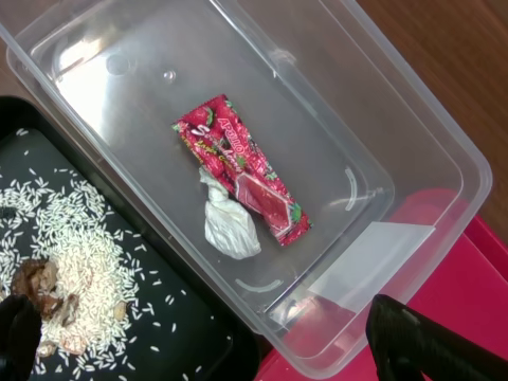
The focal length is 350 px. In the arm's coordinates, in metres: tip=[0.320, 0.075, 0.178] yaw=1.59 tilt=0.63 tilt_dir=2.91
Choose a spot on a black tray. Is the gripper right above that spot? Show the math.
Black tray: at (216, 338)
Spot straight below the gripper: (161, 266)
Gap right in the image ≈ 0.046 m
Gap up in the image ≈ -0.057 m
Image right, in the arm's axes = (cos(yaw), sin(yaw)) = (cos(1.59), sin(1.59)) = (-0.019, 1.000)
Image up, in the arm's axes = (-sin(yaw), cos(yaw)) = (-1.000, -0.019)
Move = gap right × image right + gap up × image up = 0.046 × (-0.019, 1.000) + (-0.057) × (-1.000, -0.019) = (0.056, 0.047) m
Target = tip + move = (0.320, 0.075) + (0.056, 0.047) = (0.376, 0.122) m
Distance to move = √(0.056² + 0.047²) = 0.073 m
Lined up (within 0.02 m)? 0.073 ≥ 0.02, so no
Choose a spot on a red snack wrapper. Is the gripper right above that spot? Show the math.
Red snack wrapper: at (214, 132)
Spot straight below the gripper: (161, 266)
Gap right in the image ≈ 0.038 m
Gap up in the image ≈ 0.108 m
Image right, in the arm's axes = (cos(yaw), sin(yaw)) = (cos(1.59), sin(1.59)) = (-0.019, 1.000)
Image up, in the arm's axes = (-sin(yaw), cos(yaw)) = (-1.000, -0.019)
Move = gap right × image right + gap up × image up = 0.038 × (-0.019, 1.000) + 0.108 × (-1.000, -0.019) = (-0.109, 0.036) m
Target = tip + move = (0.320, 0.075) + (-0.109, 0.036) = (0.211, 0.111) m
Distance to move = √((-0.109)² + 0.036²) = 0.115 m
Lined up (within 0.02 m)? 0.115 ≥ 0.02, so no
